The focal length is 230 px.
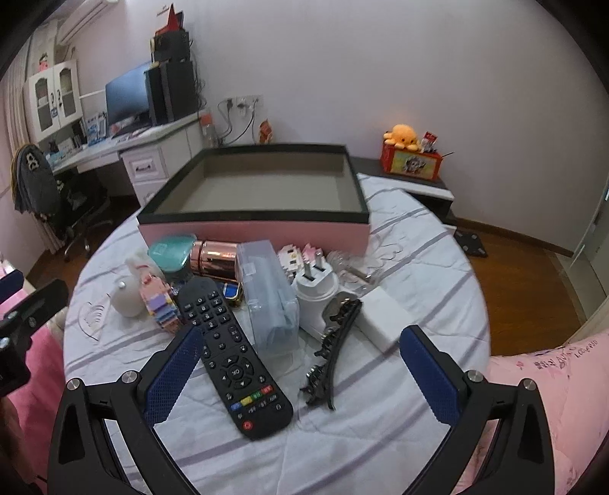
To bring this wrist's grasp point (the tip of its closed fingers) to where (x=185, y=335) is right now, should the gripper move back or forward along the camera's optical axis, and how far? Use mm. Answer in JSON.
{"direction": "back", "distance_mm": 37}

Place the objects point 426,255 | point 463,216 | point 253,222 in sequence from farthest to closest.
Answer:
point 463,216 > point 426,255 > point 253,222

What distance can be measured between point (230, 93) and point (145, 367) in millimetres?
1563

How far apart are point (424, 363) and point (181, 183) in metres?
0.400

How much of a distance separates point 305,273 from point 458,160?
1605 mm

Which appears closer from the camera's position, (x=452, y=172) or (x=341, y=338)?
(x=341, y=338)

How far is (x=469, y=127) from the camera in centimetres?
101.6

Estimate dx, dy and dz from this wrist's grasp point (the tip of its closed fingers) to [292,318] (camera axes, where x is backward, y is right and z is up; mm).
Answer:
(-26, -6, -2)

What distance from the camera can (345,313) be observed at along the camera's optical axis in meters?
0.188

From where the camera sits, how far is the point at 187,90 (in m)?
0.991

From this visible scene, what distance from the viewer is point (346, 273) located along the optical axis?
9.46 inches

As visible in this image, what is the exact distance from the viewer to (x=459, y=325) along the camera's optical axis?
19.6 cm

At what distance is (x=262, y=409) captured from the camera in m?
0.146

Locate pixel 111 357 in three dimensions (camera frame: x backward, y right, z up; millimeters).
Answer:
(-166, -192, -99)

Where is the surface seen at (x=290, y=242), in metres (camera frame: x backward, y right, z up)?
(-0.257, -0.011, 0.020)

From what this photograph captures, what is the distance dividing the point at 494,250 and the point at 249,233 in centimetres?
187.3

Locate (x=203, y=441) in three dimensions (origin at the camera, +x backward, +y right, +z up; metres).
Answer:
(-0.128, -0.073, -0.137)

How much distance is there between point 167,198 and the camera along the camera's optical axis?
306 millimetres

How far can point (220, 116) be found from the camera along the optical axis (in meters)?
1.243

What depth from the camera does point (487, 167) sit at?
1.152 metres

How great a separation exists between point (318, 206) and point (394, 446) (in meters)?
0.310

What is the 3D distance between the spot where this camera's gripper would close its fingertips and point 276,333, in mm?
37

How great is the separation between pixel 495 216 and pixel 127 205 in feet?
10.712

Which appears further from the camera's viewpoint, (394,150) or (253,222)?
(394,150)

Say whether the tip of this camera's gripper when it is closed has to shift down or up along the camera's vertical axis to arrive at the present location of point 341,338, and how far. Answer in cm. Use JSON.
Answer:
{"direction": "down", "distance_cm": 2.6}

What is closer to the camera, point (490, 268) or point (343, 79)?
point (343, 79)

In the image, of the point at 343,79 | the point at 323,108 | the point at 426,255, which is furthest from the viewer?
the point at 323,108
